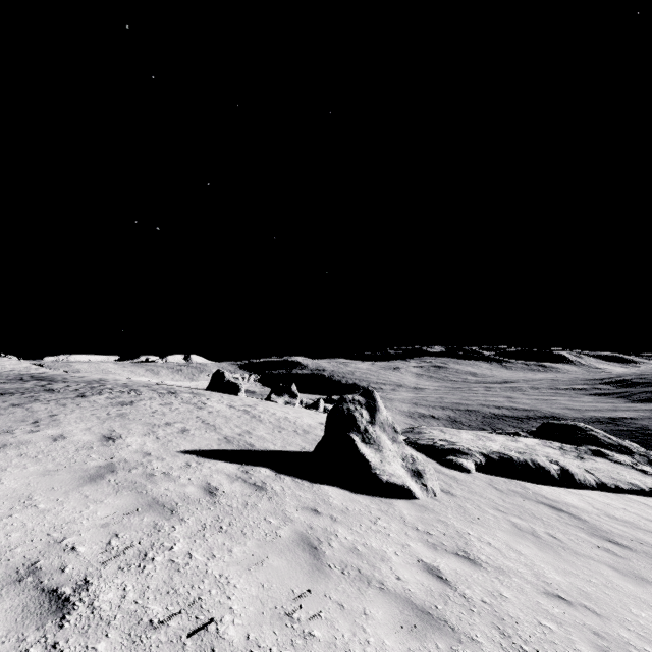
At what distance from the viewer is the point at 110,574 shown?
3.63 meters

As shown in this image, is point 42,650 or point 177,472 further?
point 177,472

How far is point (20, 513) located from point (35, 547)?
1.03 metres

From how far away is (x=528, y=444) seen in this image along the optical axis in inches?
899

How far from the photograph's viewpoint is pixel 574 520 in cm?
977

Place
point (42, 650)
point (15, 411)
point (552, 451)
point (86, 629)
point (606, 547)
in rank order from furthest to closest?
1. point (552, 451)
2. point (15, 411)
3. point (606, 547)
4. point (86, 629)
5. point (42, 650)

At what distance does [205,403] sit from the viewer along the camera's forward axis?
17.3 metres

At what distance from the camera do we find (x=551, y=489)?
1348 centimetres

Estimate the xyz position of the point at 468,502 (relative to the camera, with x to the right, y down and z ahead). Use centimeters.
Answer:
(399, 497, 916)

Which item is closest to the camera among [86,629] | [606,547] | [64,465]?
[86,629]

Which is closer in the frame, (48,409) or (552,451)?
(48,409)

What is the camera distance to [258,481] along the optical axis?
289 inches

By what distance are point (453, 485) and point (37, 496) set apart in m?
10.7

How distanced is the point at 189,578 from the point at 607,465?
25877mm

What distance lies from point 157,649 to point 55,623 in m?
0.94

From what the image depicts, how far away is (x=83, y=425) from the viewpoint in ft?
29.6

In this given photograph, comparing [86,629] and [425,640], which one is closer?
[86,629]

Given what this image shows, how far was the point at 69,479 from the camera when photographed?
5637mm

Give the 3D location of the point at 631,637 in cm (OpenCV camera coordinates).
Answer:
(430, 439, 459)

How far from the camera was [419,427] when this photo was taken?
27234 mm

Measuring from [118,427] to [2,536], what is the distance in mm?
5988

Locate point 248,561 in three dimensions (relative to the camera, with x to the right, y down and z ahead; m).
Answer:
(-1.05, 3.17, 4.38)

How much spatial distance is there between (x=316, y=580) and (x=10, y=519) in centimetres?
405
